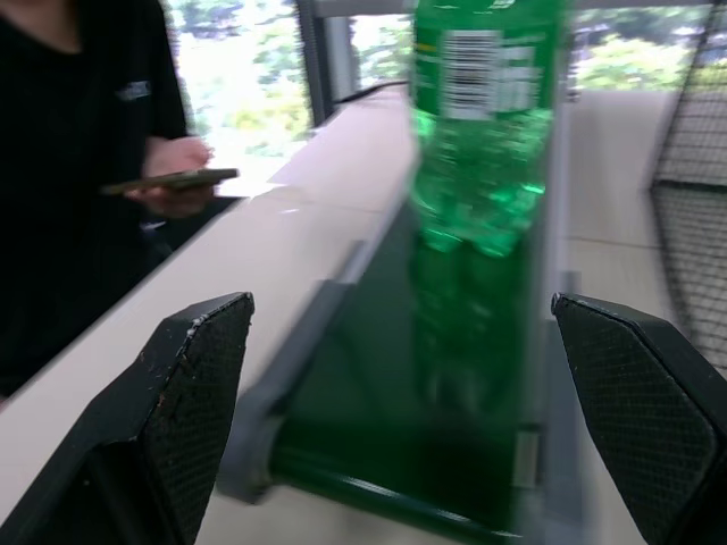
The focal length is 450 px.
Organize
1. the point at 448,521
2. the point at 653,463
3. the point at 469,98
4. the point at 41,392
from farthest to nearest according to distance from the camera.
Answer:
1. the point at 41,392
2. the point at 469,98
3. the point at 448,521
4. the point at 653,463

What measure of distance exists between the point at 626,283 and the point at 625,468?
0.777 ft

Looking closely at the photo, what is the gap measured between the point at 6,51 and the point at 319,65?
0.530m

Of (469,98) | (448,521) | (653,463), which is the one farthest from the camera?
(469,98)

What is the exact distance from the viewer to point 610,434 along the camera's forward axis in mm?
77

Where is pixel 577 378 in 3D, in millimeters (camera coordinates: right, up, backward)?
(44, -22, -92)

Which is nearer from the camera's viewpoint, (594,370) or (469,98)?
(594,370)

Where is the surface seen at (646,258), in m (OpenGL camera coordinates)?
(0.187, 0.011, -0.293)

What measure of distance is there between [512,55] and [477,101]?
0.019 metres

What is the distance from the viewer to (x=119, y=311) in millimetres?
331

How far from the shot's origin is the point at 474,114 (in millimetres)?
166

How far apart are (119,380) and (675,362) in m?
0.080

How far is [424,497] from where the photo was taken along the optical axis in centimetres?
11.3

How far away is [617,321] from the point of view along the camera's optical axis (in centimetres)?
7.7

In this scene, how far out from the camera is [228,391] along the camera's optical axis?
0.280 ft

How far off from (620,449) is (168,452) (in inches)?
2.81

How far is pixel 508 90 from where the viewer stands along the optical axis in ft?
0.524

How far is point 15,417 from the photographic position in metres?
0.230

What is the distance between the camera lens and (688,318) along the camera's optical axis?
0.810 feet

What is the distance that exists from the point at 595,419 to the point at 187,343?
0.242 ft

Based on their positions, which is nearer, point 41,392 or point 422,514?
point 422,514

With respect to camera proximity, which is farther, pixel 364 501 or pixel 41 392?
pixel 41 392

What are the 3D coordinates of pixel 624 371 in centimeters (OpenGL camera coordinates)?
(4.3, -1.6, -7.3)
